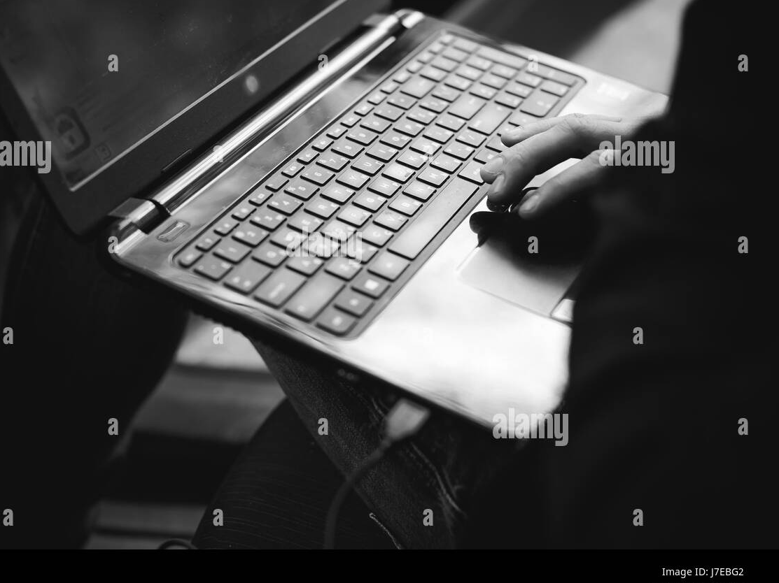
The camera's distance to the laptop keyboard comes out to 24.6 inches.
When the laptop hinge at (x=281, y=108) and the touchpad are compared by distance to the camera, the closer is the touchpad.
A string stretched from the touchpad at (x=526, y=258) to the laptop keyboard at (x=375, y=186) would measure 4.2 inches.
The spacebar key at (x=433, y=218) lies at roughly 23.8 inches from the camera.
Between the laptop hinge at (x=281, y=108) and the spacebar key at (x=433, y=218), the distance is 5.7 inches.
